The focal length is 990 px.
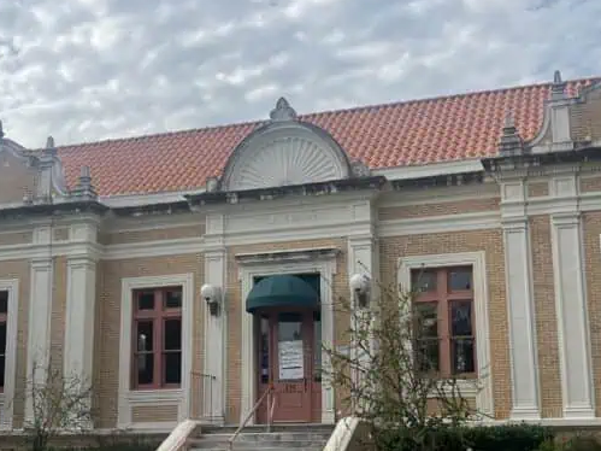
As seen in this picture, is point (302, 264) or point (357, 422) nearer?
point (357, 422)

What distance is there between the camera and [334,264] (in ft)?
67.0

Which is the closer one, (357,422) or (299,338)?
(357,422)

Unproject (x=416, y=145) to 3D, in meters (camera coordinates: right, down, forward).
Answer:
(2.58, -1.78, 22.36)

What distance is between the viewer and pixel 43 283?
22.1m

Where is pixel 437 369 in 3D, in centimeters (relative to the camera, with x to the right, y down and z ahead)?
(262, 275, 1891)

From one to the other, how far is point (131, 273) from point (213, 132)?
563cm

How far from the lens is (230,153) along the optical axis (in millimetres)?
23217

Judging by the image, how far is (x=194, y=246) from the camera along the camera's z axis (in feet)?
71.6

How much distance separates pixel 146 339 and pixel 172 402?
171cm

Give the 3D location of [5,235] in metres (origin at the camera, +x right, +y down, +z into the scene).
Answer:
(-6.83, 0.24, 22.88)

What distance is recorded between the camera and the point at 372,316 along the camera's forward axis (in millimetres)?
17883

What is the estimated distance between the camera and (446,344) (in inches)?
764

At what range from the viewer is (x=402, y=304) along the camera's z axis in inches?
664

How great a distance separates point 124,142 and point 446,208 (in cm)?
1043

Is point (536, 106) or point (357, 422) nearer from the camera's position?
point (357, 422)

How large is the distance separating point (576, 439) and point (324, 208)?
7.64 m

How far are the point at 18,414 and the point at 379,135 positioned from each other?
10304 mm

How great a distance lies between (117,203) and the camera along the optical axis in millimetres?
22902

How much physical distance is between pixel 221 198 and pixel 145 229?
2.16 metres

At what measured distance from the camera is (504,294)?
63.2ft
